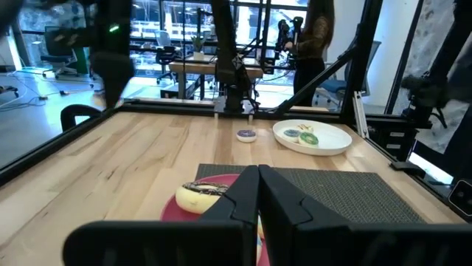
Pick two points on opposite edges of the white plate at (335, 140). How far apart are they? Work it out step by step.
Physical size ~ 18.6 cm
Edge pixels: (273, 130), (349, 145)
Size in pixels = sqrt((349 - 273)**2 + (145 - 130)**2) = 77 px
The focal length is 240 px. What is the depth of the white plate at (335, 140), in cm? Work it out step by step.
Distance from the camera = focal length * physical size / size in pixels = 240 * 18.6 / 77 = 58.0 cm
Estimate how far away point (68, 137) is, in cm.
52.2
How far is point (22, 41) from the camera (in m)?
3.89
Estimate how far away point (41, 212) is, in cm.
32.4
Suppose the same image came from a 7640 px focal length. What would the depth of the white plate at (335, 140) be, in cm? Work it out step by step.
Distance from the camera = focal length * physical size / size in pixels = 7640 * 18.6 / 77 = 1845.5 cm
